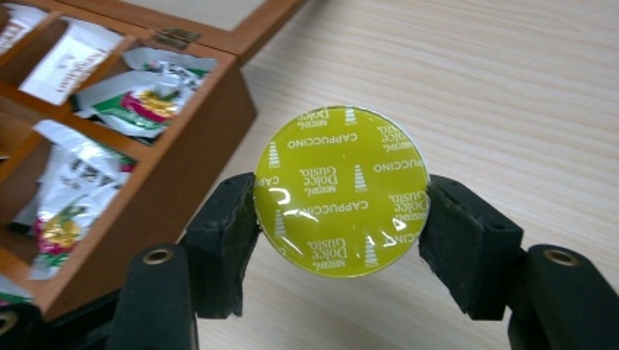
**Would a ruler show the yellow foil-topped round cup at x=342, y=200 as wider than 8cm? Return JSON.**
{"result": false}

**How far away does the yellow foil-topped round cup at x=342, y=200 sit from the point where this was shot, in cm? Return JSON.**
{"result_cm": 8.9}

